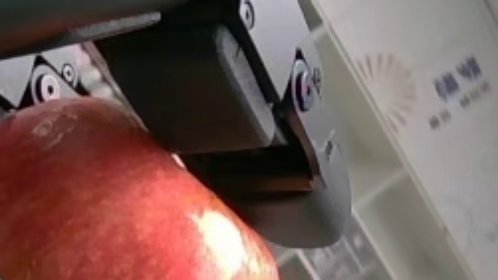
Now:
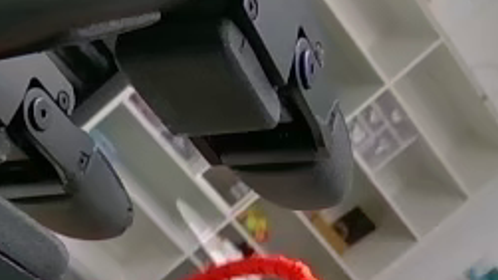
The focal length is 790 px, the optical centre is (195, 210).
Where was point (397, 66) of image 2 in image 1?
[362, 191]
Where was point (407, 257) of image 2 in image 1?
out of view
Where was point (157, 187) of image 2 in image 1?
out of view
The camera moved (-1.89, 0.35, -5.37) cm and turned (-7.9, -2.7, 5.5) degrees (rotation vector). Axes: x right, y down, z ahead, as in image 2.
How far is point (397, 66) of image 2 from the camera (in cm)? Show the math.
Same point in image 1: (362, 191)
Lens distortion: small
Without the rotation = (362, 191) rotated by (7.9, 2.7, -5.5) degrees = (396, 62)
Parallax in y = 62 - 66 = -4 px, too small to triangulate
Depth ≈ 383.1 cm
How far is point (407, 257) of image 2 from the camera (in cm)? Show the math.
Same point in image 1: out of view, so can't triangulate
Depth ≈ 412.1 cm
